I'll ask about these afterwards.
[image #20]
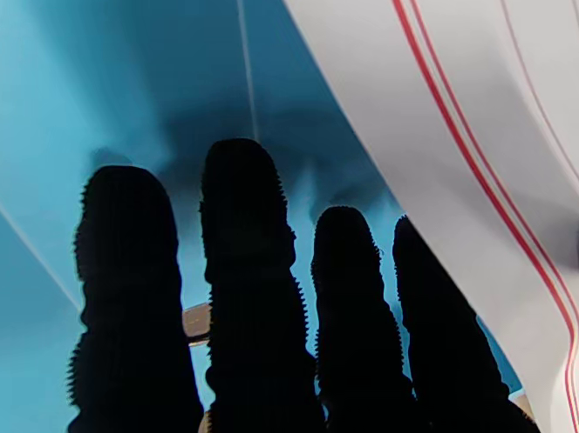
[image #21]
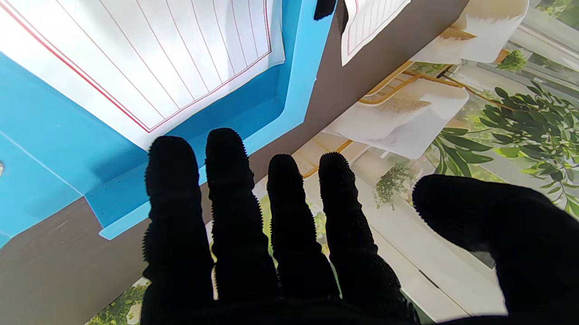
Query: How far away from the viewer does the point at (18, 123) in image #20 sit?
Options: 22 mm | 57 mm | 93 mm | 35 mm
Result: 93 mm
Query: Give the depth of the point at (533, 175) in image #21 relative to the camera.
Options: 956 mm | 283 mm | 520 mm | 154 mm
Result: 520 mm
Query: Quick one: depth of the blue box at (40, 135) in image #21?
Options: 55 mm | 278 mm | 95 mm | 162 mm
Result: 162 mm
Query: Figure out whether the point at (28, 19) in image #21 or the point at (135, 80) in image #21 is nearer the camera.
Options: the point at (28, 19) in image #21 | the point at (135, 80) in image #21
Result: the point at (28, 19) in image #21
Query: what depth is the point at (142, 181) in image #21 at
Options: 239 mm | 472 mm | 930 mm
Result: 239 mm
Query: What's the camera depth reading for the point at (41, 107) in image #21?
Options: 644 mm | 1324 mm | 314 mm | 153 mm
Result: 153 mm
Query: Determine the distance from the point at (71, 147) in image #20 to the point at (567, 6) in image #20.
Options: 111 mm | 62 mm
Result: 111 mm
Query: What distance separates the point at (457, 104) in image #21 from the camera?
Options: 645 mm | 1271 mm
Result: 645 mm
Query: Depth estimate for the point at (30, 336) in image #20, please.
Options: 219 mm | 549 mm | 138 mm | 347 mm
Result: 138 mm
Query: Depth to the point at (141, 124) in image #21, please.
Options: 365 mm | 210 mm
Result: 210 mm
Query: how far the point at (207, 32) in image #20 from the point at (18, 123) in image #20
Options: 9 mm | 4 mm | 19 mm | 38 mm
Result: 38 mm
